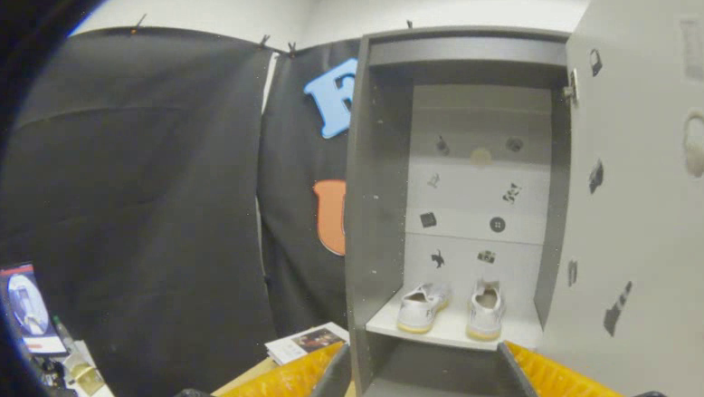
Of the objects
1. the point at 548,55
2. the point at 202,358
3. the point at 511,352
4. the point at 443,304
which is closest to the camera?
the point at 511,352

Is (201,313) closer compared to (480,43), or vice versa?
(480,43)

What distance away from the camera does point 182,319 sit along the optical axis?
871 mm

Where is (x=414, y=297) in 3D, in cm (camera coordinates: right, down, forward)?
(12.3, 23.1, 55.1)

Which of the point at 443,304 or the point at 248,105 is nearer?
the point at 443,304

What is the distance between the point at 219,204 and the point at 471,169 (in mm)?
893

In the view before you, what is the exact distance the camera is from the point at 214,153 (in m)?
1.016

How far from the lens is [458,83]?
66.0 centimetres

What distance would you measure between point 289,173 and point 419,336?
86.3cm

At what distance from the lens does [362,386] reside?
0.515 meters

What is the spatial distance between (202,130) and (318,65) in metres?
0.553

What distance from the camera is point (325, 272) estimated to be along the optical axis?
108.6 centimetres

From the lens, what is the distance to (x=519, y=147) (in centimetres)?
60.9

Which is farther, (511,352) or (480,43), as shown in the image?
(480,43)

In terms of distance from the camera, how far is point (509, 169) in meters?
0.621

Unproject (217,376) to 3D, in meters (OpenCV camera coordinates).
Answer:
(-0.645, 0.808, 0.916)

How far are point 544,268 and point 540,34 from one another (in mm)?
585

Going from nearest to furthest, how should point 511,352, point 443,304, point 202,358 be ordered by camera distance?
point 511,352 → point 443,304 → point 202,358

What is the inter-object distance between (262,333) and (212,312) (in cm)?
28.9

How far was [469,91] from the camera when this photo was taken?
0.664m

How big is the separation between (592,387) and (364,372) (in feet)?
1.926

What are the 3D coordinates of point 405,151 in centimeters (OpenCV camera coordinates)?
(13.0, -13.6, 71.8)

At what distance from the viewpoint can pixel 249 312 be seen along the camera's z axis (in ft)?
3.643
